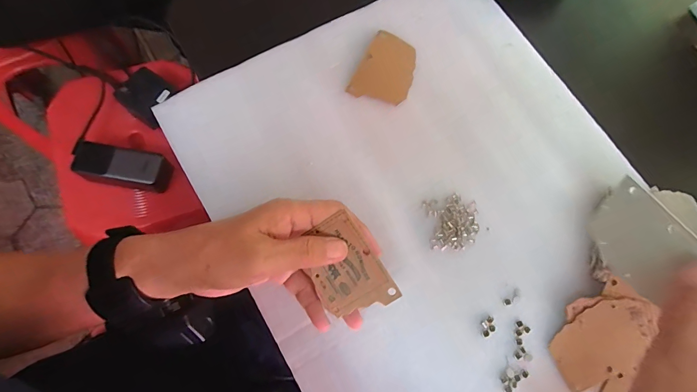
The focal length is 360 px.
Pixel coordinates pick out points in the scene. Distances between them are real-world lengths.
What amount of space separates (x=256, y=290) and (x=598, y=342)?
0.281 metres

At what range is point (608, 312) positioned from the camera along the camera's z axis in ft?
0.987

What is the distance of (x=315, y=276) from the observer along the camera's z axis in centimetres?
27.9

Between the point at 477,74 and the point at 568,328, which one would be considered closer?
the point at 568,328

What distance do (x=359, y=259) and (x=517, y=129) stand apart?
22.6cm

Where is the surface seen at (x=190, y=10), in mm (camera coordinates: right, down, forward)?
(-169, -199, 389)

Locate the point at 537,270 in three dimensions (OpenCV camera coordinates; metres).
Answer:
(0.166, 0.065, 0.318)

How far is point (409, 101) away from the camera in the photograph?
35.9 cm

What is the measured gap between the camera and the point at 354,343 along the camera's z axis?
0.981 ft

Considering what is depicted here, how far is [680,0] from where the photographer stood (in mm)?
516

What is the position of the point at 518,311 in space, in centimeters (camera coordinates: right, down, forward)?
(14.4, 9.8, 30.7)

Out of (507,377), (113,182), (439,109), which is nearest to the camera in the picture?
(507,377)

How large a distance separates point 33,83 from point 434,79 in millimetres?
1248

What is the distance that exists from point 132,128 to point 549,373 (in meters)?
0.691

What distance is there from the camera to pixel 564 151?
367 mm

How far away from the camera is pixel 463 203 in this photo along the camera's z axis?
33.1cm

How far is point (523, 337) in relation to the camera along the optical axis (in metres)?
0.302

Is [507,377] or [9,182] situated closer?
[507,377]

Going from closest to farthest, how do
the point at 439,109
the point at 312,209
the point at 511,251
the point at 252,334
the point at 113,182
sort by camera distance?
the point at 312,209 → the point at 511,251 → the point at 439,109 → the point at 252,334 → the point at 113,182

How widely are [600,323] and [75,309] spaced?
0.411 m

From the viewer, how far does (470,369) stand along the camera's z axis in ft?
0.961

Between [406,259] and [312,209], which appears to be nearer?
[312,209]

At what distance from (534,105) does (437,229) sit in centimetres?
17.9
